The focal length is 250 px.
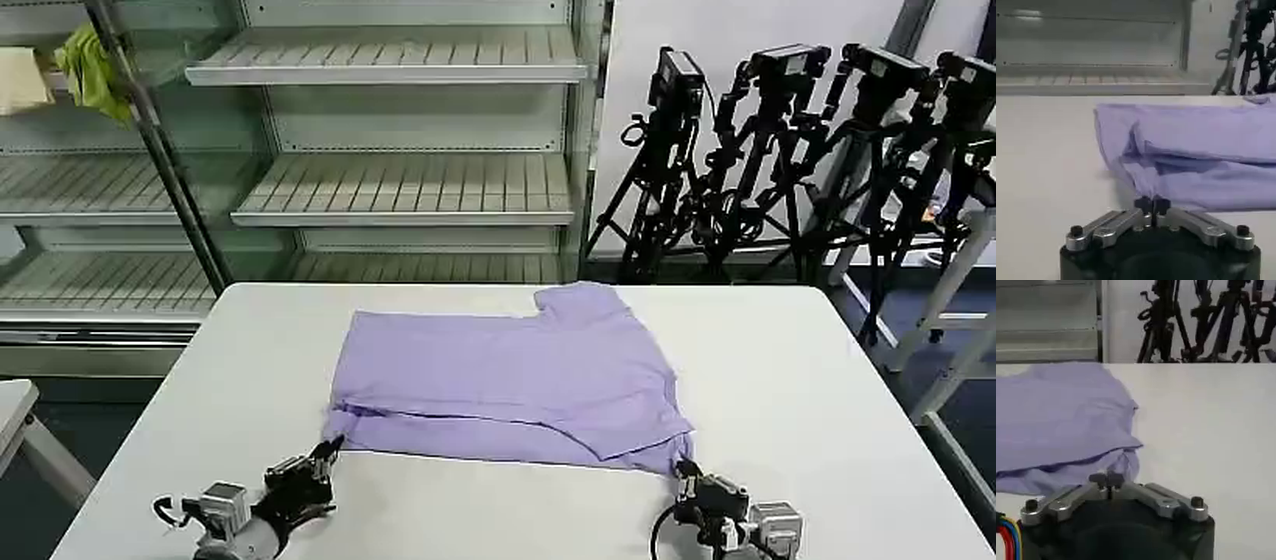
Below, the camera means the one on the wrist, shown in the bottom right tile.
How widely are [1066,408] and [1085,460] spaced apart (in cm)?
11.9

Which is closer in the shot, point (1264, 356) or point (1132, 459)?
point (1132, 459)

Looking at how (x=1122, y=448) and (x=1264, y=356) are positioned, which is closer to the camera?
(x=1122, y=448)

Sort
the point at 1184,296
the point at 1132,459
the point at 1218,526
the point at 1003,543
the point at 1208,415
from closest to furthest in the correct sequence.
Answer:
1. the point at 1003,543
2. the point at 1218,526
3. the point at 1132,459
4. the point at 1208,415
5. the point at 1184,296

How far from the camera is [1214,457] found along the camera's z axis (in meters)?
0.287

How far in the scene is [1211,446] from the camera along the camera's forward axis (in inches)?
11.98

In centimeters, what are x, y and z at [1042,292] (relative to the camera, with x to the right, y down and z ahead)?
(-44.3, -60.7, 115.5)

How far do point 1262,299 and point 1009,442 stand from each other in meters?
1.257

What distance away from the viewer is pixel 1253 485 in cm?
25.2

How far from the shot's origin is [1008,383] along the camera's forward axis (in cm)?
43.1

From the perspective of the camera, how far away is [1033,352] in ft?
3.050

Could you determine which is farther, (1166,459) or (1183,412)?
(1183,412)

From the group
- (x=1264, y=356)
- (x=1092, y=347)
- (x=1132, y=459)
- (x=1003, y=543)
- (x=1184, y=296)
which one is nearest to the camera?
(x=1003, y=543)

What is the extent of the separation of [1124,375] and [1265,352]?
1028mm

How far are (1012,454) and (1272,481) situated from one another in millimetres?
266

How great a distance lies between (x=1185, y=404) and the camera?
0.400m

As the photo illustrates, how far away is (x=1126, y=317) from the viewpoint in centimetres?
122.1

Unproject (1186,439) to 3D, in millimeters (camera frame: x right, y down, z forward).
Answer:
(59, 23, 314)

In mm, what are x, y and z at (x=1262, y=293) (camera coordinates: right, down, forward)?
(536, -542, 1170)

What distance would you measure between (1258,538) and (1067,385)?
1.133 ft

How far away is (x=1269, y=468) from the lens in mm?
276

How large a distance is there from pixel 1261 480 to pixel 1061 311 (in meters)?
1.207

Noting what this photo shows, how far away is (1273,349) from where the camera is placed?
1259 mm
